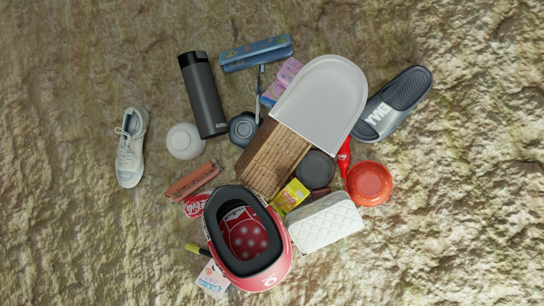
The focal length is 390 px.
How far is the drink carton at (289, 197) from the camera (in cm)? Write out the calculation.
Opposite edges: (302, 184), (276, 211)
Physical size across the line of sight ≈ 10.1 cm
Size in pixels = √((302 - 276)² + (211 - 184)²) = 37 px
Distance = focal length · physical size / size in pixels = 390 · 10.1 / 37 = 106.5 cm
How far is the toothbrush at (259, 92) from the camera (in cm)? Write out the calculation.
Opposite edges: (262, 64), (256, 123)
Physical size across the line of sight ≈ 16.8 cm
Size in pixels = √((262 - 256)² + (123 - 64)²) = 59 px
Distance = focal length · physical size / size in pixels = 390 · 16.8 / 59 = 111.1 cm
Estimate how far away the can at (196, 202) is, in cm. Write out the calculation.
Opposite edges: (183, 201), (213, 191)
Physical size across the line of sight ≈ 8.9 cm
Size in pixels = √((213 - 183)² + (201 - 191)²) = 32 px
Distance = focal length · physical size / size in pixels = 390 · 8.9 / 32 = 108.5 cm
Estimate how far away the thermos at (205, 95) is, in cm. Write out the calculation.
Opposite edges: (190, 51), (216, 136)
Physical size across the line of sight ≈ 25.2 cm
Size in pixels = √((216 - 190)² + (136 - 51)²) = 89 px
Distance = focal length · physical size / size in pixels = 390 · 25.2 / 89 = 110.4 cm
